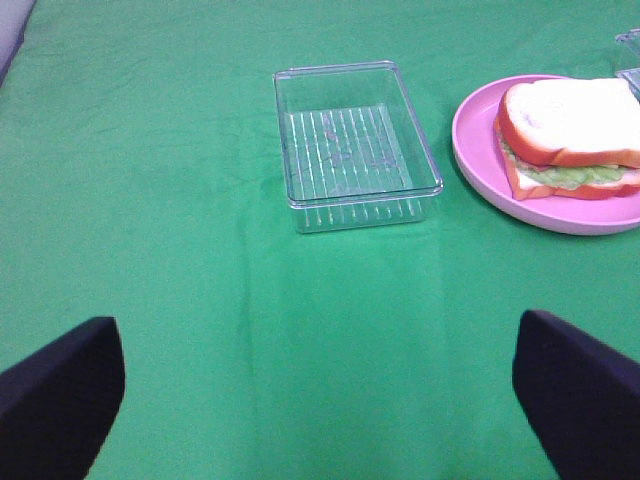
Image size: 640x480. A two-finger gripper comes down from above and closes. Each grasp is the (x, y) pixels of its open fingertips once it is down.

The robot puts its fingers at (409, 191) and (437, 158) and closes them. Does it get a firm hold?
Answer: No

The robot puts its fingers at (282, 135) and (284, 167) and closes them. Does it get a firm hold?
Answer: No

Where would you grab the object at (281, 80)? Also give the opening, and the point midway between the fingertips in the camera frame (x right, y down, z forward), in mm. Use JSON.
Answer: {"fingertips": [[395, 157], [447, 174]], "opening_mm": 52, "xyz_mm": [98, -50, 472]}

